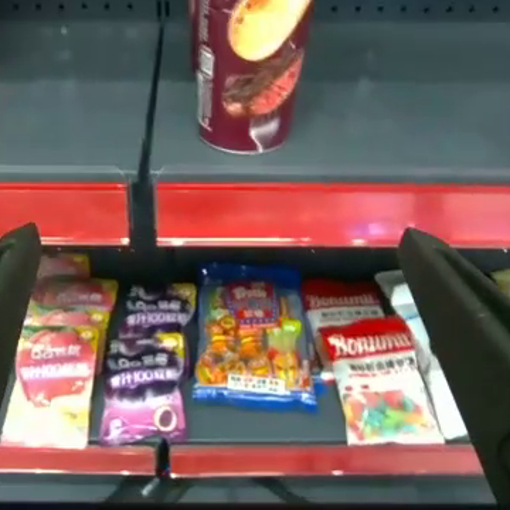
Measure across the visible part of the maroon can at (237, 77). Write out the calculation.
True size: about 6.3 cm
Edges: (196, 77), (299, 77)
Size in pixels = 299 - 196 = 103 px
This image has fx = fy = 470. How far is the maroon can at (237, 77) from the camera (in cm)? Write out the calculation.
Distance from the camera = focal length * true size / size in pixels = 470 * 6.3 / 103 = 28.7 cm
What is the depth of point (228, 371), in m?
0.608
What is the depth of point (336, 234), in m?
0.293
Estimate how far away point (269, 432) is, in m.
0.583
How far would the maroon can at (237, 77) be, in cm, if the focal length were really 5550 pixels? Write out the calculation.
Distance from the camera = focal length * true size / size in pixels = 5550 * 6.3 / 103 = 339.5 cm
